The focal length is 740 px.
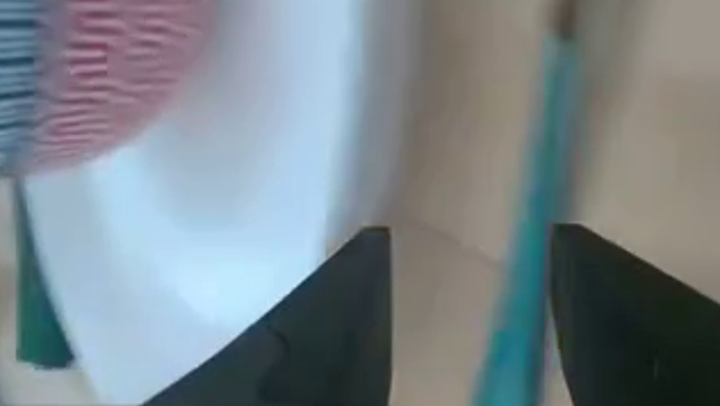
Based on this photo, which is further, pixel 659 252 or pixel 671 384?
pixel 659 252

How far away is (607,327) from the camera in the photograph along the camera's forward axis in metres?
0.083

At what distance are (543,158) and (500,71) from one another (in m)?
0.020

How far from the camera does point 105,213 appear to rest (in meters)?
0.318

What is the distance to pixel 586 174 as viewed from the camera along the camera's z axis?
0.134m

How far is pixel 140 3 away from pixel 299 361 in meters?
0.139

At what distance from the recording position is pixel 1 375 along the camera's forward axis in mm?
616

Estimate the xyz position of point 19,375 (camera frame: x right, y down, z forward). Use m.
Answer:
(-0.249, 0.125, 0.567)

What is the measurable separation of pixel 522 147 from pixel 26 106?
0.400ft

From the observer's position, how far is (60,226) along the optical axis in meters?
0.319

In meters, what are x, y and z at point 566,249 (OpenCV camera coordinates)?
(0.027, 0.006, 0.097)

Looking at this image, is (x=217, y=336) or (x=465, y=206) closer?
(x=465, y=206)

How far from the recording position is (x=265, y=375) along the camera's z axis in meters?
0.065

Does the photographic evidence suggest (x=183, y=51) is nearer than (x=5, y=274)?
Yes

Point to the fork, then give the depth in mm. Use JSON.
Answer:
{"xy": [532, 224], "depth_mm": 146}

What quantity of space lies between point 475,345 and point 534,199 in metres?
0.038

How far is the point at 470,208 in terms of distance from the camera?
0.160 meters

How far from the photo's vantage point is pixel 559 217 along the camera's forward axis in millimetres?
141
